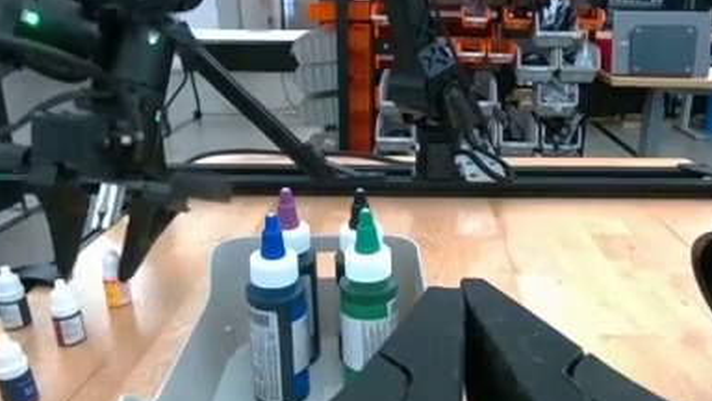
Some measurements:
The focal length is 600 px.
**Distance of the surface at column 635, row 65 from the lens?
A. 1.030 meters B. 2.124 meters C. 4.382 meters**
B.

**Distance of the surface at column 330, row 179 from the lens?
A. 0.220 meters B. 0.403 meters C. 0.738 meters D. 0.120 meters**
C.

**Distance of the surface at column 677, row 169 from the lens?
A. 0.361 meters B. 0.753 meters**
B.

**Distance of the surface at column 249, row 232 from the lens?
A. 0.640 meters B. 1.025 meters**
A.

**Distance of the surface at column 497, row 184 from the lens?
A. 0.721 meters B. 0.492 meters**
A.

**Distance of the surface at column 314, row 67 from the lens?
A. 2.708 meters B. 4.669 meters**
A.

